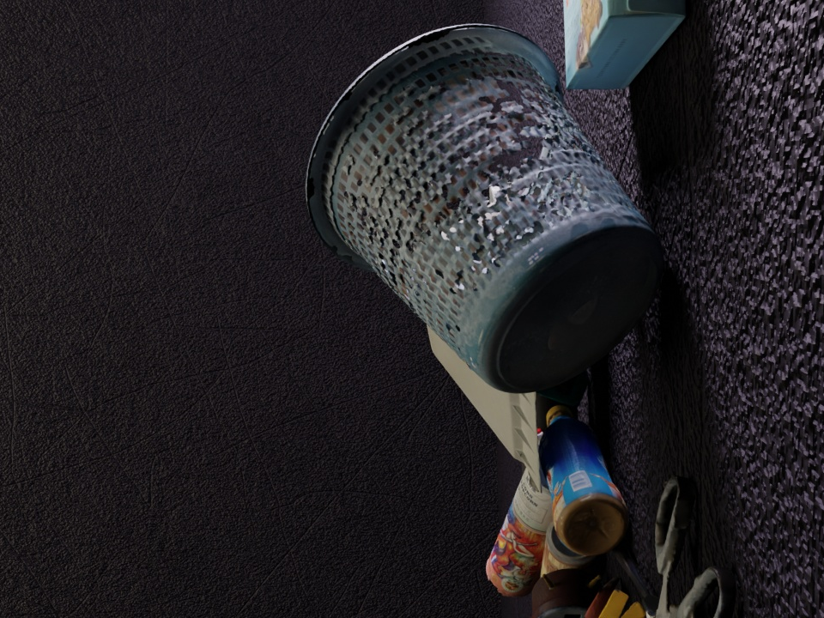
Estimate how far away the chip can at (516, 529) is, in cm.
90.5
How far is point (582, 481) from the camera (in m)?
0.740
